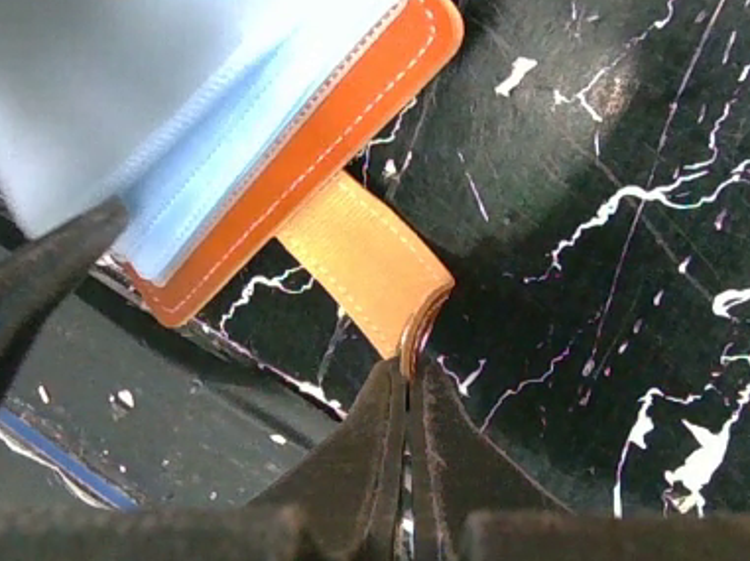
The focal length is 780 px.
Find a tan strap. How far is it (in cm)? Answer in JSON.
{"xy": [345, 235], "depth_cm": 15.8}
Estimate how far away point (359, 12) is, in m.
0.132
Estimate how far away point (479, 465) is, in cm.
9.3
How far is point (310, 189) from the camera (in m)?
0.153
